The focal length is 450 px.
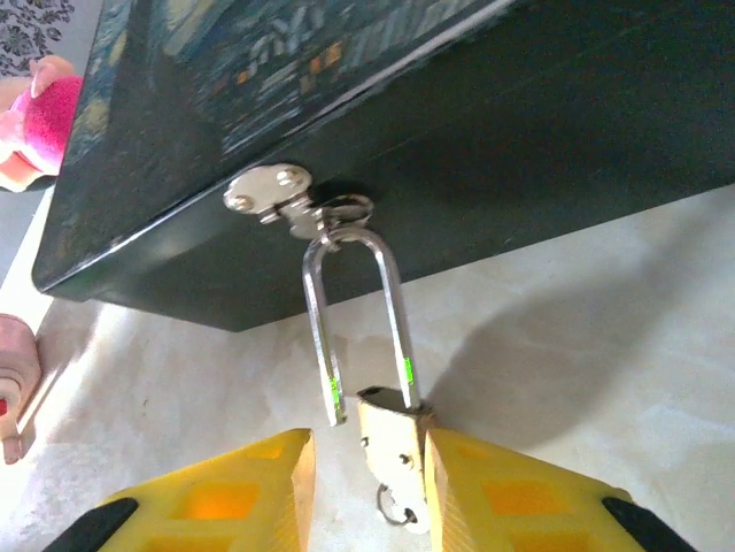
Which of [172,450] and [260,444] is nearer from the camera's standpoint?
[260,444]

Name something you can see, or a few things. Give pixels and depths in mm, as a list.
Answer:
- thin silver shackle (394, 301): 121 mm
- padlock (391, 443): 130 mm
- key (404, 510): 134 mm

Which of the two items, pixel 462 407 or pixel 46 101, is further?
pixel 46 101

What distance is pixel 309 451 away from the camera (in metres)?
0.086

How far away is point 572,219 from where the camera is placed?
0.423 ft

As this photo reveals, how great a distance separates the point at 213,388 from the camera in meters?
0.221

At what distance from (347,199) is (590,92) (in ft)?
0.186

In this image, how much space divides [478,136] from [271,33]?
2.14 inches

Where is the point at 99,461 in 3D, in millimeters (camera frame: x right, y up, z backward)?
(-160, -108, -267)

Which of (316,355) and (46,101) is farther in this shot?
(46,101)

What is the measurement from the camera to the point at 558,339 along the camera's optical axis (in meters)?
0.130

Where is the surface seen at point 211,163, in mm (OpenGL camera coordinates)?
(-36, 27, -105)

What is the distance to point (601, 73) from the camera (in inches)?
3.17

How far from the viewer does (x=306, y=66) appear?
92 millimetres

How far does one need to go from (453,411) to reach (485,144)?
0.084 meters

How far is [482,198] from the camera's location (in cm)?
11.7

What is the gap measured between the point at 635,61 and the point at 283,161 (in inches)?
2.68

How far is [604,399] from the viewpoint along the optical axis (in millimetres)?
119
